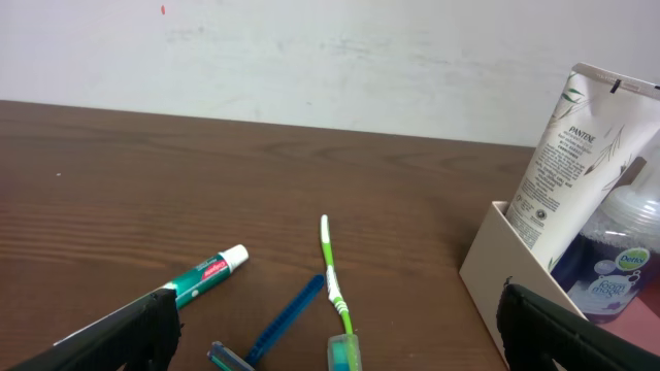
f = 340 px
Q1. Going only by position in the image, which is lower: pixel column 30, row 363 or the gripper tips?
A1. pixel column 30, row 363

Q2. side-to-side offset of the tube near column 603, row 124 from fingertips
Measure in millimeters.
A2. right by 177

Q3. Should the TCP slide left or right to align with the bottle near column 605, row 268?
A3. right

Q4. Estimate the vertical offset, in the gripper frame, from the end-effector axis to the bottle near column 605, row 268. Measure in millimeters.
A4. down by 105

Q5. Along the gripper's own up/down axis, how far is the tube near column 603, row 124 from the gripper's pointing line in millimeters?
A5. up by 14

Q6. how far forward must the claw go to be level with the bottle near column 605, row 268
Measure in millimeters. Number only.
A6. 141

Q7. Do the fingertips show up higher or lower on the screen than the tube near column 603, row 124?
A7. lower

